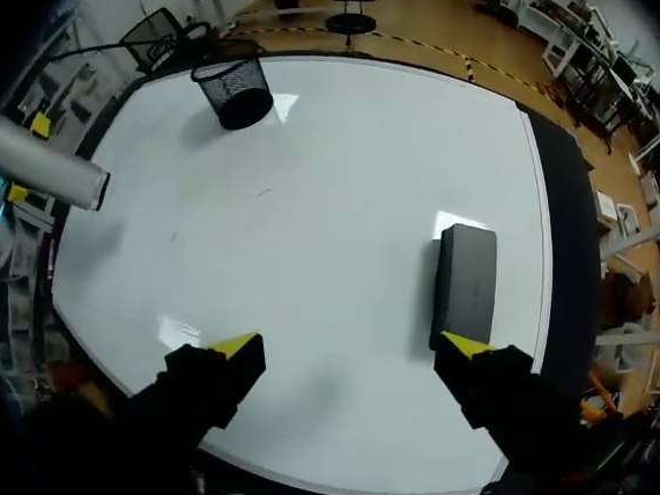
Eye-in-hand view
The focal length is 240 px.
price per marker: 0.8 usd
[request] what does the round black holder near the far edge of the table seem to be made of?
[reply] it looks like it's made of metal mesh.
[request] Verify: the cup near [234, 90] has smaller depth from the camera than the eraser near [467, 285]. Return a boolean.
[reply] false
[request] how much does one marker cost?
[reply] one marker costs 0.8 usd.
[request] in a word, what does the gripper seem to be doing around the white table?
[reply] reaching
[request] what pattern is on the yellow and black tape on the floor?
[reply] striped
